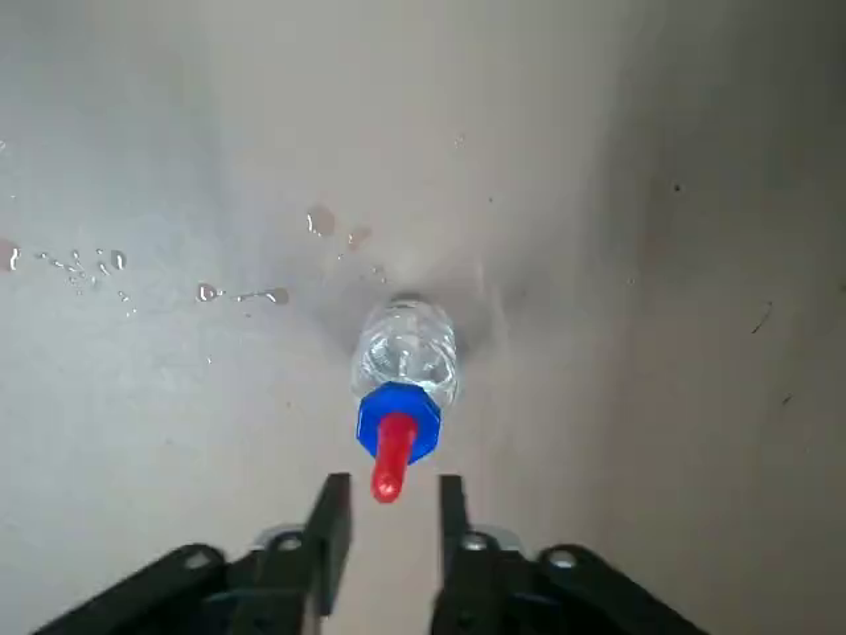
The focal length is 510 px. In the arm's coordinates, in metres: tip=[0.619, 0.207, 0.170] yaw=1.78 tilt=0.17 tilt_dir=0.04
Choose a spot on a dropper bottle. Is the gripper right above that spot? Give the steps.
Dropper bottle: pixel (403, 364)
Going straight down, the gripper lands at: (404, 443)
Error right in the picture ≈ -0.003 m
Error up in the picture ≈ 0.011 m
Picture right, in the arm's axes = (cos(yaw), sin(yaw)) = (cos(1.78), sin(1.78)) = (-0.208, 0.978)
Picture up, in the arm's axes = (-sin(yaw), cos(yaw)) = (-0.978, -0.208)
Move = error right × picture right + error up × picture up = -0.003 × (-0.208, 0.978) + 0.011 × (-0.978, -0.208) = (-0.010, -0.005) m
Goal = tip + move = (0.619, 0.207) + (-0.010, -0.005) = (0.609, 0.202) m
Length of the move = √((-0.010)² + (-0.005)²) = 0.011 m
Lined up (within 0.02 m)? 0.011 < 0.02, so yes
